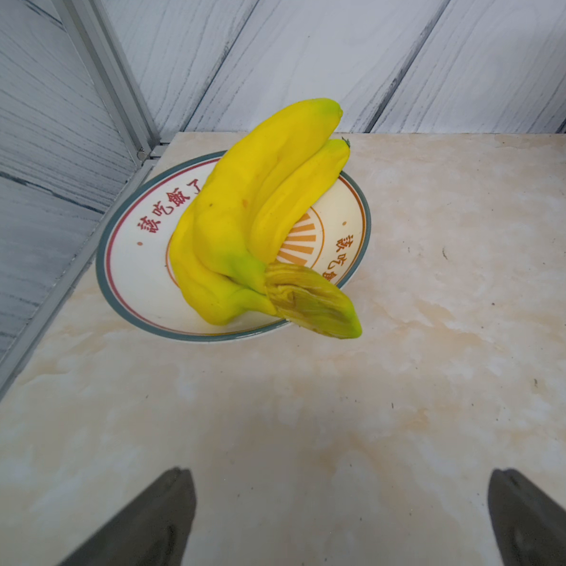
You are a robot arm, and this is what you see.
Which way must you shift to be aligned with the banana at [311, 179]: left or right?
left
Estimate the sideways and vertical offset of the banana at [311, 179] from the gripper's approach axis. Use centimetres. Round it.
1 to the left and 5 up
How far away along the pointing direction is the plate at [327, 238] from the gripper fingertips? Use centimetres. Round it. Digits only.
18
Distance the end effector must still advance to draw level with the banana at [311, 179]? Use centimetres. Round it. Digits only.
19
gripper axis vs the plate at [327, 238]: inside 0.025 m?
yes
